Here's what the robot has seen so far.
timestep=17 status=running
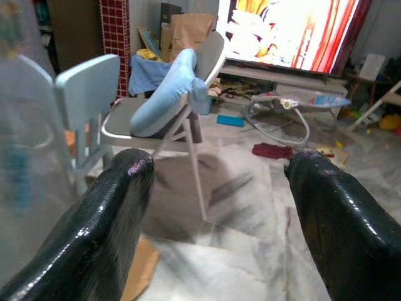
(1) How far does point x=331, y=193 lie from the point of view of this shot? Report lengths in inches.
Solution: About 3 in.
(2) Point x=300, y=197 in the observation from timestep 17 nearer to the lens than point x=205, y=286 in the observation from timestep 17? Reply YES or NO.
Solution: YES.
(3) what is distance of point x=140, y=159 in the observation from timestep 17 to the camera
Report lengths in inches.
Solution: About 3 in.
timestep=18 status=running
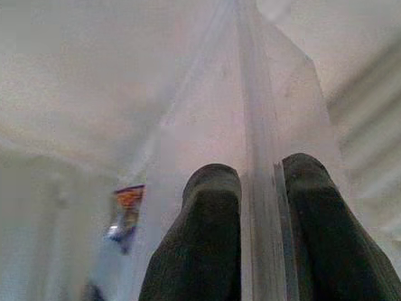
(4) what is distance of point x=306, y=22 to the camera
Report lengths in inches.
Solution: About 11 in.
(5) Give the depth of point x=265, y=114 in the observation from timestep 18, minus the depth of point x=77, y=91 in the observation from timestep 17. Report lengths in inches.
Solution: -25 in.
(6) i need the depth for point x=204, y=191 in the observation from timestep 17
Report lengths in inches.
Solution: About 49 in.
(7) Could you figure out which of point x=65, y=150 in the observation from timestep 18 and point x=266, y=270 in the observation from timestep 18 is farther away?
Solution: Point x=65, y=150 in the observation from timestep 18.
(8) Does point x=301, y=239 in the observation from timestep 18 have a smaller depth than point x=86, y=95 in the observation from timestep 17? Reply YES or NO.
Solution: YES.
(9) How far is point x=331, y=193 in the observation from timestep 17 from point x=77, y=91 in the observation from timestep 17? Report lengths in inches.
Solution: About 31 in.
